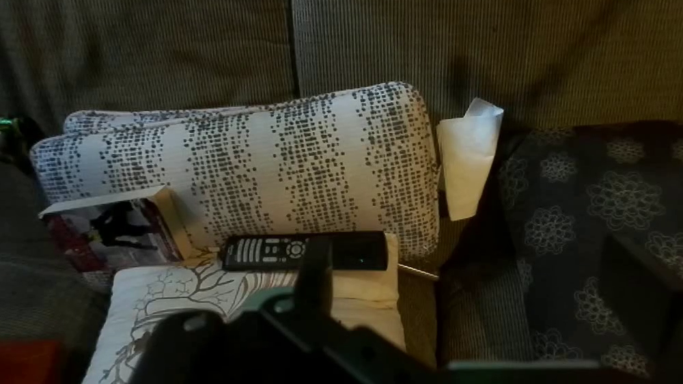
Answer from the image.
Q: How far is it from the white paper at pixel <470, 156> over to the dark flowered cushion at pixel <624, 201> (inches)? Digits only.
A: 8.9
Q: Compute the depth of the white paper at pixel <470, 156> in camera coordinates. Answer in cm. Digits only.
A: 77.5
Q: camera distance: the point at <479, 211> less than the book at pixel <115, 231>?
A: nope
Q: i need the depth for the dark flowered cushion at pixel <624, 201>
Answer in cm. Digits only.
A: 66.8
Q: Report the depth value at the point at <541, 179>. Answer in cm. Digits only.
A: 74.5
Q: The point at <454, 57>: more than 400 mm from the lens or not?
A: yep
